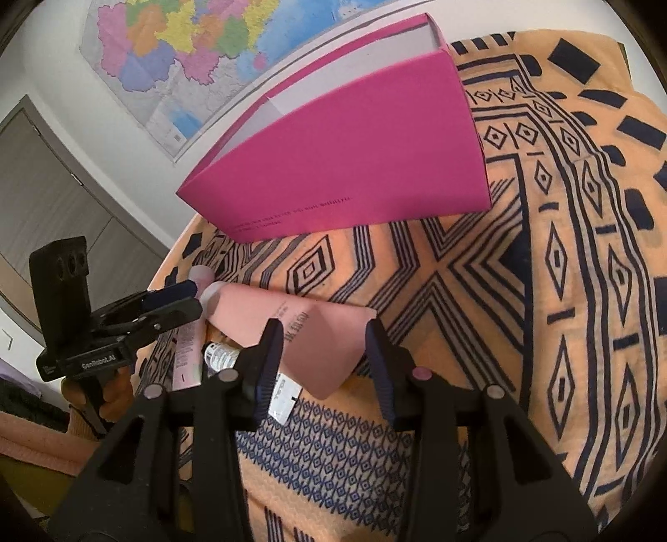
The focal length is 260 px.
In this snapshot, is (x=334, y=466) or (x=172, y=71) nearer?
(x=334, y=466)

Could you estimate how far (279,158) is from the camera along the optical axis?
0.163 m

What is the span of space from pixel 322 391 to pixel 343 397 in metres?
0.013

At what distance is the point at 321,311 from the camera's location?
0.467ft

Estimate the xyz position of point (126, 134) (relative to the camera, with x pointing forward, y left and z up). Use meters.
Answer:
(0.622, 0.700, 0.453)

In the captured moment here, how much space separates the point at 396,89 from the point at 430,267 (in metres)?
0.100

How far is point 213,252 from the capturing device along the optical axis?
13.88 inches

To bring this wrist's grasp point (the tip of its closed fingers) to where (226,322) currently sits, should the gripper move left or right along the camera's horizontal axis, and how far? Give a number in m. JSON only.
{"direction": "left", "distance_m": 0.075}

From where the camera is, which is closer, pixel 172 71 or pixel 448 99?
pixel 448 99

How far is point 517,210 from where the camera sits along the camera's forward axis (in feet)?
0.408

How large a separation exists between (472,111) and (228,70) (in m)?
0.429

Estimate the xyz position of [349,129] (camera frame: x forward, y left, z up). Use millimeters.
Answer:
(127, -14, 73)

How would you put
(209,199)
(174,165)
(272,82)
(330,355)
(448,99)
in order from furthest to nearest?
(174,165) > (272,82) > (209,199) > (330,355) > (448,99)

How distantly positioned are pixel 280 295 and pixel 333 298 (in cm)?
3.7

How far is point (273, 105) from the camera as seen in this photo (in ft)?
1.212

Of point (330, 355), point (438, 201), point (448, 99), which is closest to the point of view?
point (448, 99)

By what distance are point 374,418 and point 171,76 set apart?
0.686m

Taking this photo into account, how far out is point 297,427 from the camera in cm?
12.6

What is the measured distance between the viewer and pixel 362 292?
16.2 cm

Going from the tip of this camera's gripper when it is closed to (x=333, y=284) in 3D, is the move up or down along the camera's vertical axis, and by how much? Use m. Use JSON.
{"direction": "up", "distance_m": 0.021}

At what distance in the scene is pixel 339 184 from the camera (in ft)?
0.556

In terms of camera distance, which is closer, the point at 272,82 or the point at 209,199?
the point at 209,199

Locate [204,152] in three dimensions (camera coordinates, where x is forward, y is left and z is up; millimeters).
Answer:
(603, 324, 298)

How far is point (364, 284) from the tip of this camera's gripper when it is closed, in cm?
5.0

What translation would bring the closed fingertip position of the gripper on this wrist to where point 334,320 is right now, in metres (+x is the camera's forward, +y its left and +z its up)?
(0.007, -0.005, 0.005)

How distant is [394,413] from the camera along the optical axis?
64 mm

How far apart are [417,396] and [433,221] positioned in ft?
0.414
